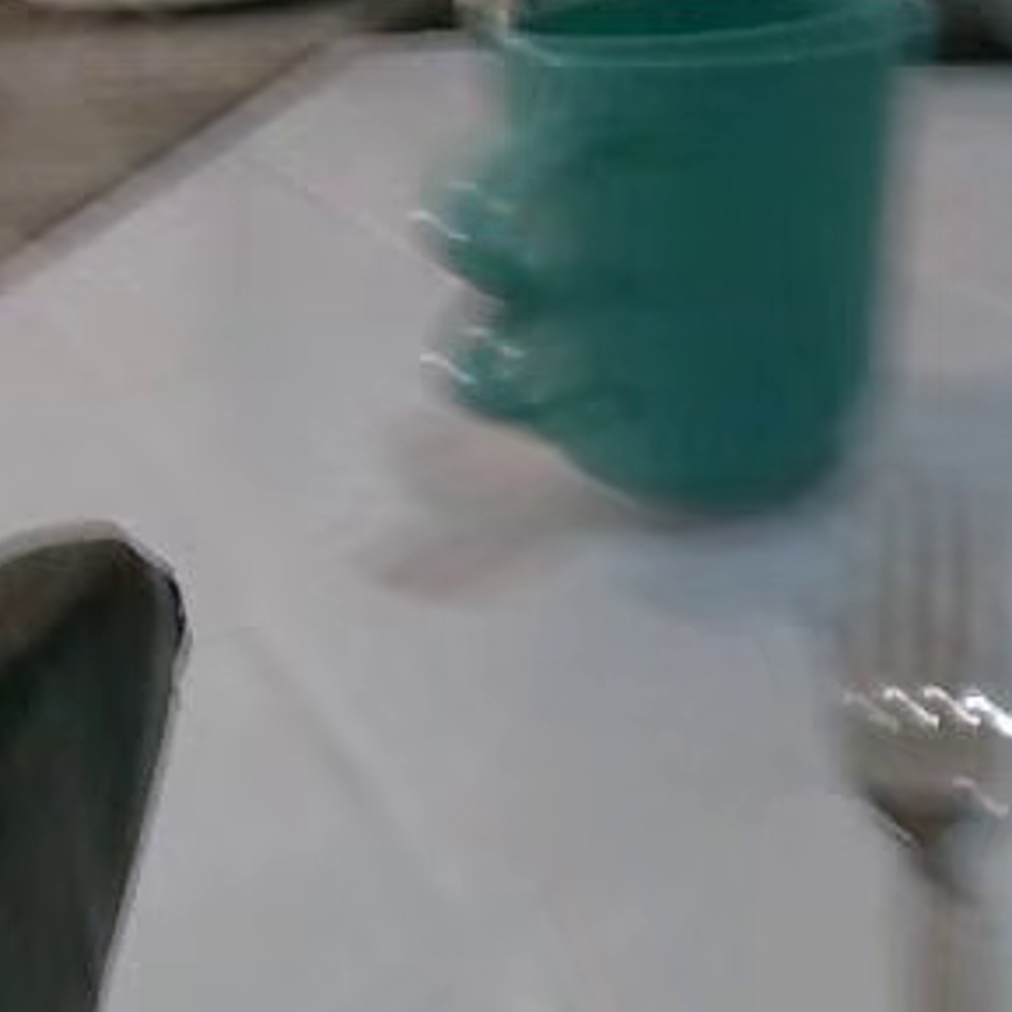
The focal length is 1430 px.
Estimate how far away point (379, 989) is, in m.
0.192
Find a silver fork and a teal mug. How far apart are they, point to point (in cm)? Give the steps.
Silver fork: at (933, 744), depth ≈ 22.4 cm
Teal mug: at (667, 222), depth ≈ 24.5 cm
Gap across the image ≈ 9.6 cm
Depth gap = 24.5 − 22.4 = 2.1 cm
Distance = √(gap across the image² + depth gap²) = √(9.6² + 2.1²) = 9.8 cm
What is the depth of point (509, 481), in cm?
31.4
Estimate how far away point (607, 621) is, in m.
0.263
